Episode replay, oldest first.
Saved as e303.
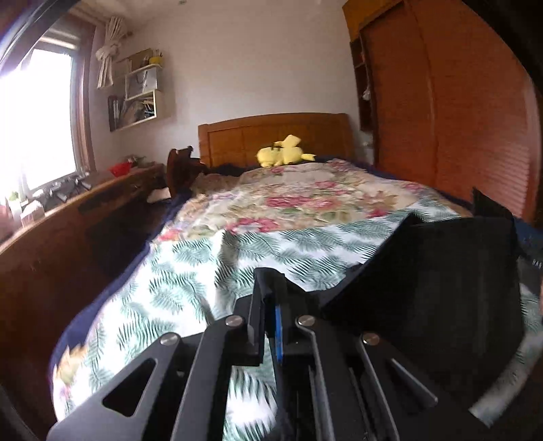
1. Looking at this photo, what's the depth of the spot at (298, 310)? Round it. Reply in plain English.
It's about 9 centimeters away.
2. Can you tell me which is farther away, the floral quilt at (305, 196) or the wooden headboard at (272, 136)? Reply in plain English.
The wooden headboard is further away.
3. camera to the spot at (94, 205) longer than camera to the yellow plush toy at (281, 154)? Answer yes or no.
no
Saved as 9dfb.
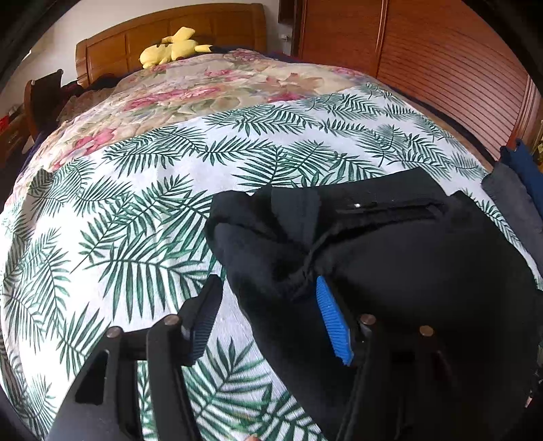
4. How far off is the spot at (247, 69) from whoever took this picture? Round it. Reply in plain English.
75 centimeters, roughly.
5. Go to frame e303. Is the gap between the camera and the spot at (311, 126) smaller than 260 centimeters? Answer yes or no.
yes
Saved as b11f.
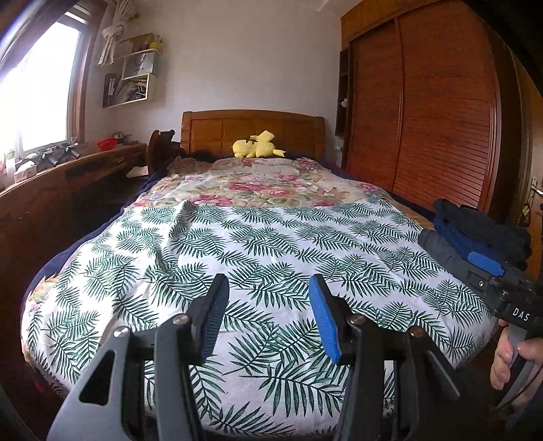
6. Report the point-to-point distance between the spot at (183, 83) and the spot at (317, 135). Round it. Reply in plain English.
About 149 centimeters.
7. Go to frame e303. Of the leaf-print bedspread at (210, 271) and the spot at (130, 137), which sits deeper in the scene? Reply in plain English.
I'd go with the spot at (130, 137).
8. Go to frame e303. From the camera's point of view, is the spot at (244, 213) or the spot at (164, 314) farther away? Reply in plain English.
The spot at (244, 213), by depth.
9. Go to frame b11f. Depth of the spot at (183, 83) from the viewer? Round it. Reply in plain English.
About 161 centimeters from the camera.
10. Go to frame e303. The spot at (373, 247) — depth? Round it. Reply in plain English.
About 57 centimeters from the camera.
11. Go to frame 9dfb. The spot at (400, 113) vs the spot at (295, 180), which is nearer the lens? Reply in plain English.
Closer: the spot at (295, 180)
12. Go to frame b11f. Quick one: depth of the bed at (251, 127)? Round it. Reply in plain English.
Close to 185 centimeters.
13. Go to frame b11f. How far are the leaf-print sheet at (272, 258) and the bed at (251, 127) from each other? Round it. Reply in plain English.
That's roughly 169 centimeters.
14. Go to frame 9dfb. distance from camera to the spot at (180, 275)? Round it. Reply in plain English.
The depth is 15 centimeters.
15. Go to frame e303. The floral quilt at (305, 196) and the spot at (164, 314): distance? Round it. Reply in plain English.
Around 90 centimeters, point to point.
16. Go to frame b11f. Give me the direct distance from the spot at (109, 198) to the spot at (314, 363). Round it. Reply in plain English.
Just about 159 centimeters.
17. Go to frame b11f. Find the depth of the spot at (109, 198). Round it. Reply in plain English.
That's 118 centimeters.
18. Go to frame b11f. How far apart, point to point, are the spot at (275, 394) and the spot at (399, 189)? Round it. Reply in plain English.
Best guess: 130 centimeters.
